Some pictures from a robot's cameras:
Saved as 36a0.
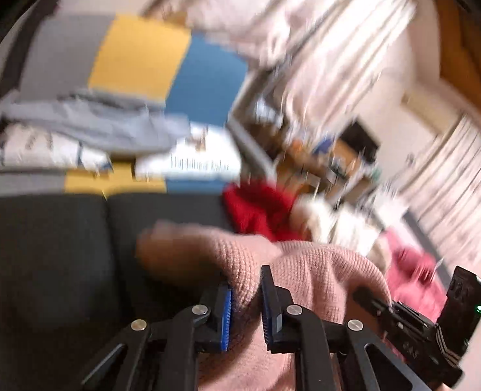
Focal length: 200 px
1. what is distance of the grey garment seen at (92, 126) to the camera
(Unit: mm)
528
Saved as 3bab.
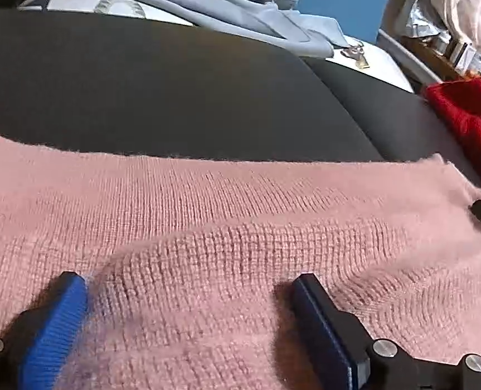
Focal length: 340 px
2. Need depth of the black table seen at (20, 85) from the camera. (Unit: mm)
198
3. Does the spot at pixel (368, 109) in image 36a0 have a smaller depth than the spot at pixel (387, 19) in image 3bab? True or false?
false
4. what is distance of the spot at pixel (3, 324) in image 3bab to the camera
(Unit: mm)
89
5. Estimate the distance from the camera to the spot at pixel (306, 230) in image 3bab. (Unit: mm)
144
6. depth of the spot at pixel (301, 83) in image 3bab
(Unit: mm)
355
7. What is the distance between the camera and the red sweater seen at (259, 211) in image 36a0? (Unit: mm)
481
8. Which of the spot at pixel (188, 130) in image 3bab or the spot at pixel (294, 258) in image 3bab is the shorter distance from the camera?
spot at pixel (294, 258) in image 3bab
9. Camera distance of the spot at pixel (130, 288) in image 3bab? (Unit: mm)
109
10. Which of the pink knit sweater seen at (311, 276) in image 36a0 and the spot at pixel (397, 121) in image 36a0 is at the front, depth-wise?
pink knit sweater seen at (311, 276) in image 36a0
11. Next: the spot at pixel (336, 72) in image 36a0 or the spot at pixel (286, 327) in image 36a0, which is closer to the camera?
spot at pixel (286, 327) in image 36a0
